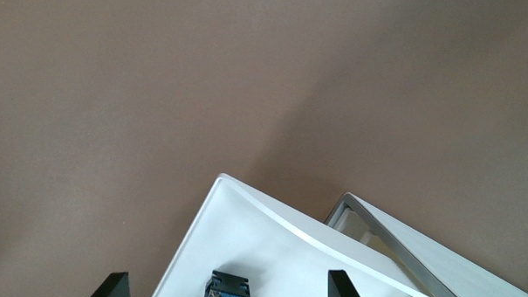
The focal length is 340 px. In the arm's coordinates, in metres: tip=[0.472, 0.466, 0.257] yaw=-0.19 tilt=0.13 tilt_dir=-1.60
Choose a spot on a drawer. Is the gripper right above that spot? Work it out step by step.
Drawer: at (276, 249)
Where the gripper would land: (233, 195)
Offset right in the picture ≈ 0.035 m
Offset up in the picture ≈ -0.051 m
Picture right, in the arm's axes = (cos(yaw), sin(yaw)) = (cos(-0.19), sin(-0.19)) = (0.982, -0.189)
Picture up, in the arm's axes = (-sin(yaw), cos(yaw)) = (0.189, 0.982)
Move = offset right × picture right + offset up × picture up = 0.035 × (0.982, -0.189) + (-0.051) × (0.189, 0.982) = (0.025, -0.057) m
New position = tip + move = (0.472, 0.466) + (0.025, -0.057) = (0.497, 0.409) m
Length of the move = √(0.025² + (-0.057)²) = 0.062 m
Lined up (within 0.02 m)? 0.062 ≥ 0.02, so no
